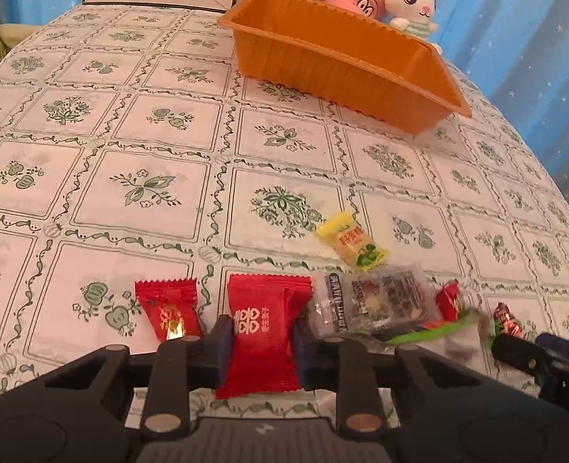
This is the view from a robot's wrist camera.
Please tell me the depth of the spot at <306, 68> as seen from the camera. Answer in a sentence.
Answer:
Relative to the camera, the spot at <306, 68> sits at a depth of 31.8 cm.
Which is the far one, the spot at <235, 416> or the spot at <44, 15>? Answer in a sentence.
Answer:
When the spot at <235, 416> and the spot at <44, 15> are compared by camera distance, the farther is the spot at <44, 15>.
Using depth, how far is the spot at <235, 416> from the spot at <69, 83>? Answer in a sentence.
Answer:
Taking depth into account, the spot at <235, 416> and the spot at <69, 83> are 33.6 cm apart.
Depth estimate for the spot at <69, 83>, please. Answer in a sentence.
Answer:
In camera coordinates, the spot at <69, 83> has a depth of 27.6 cm.
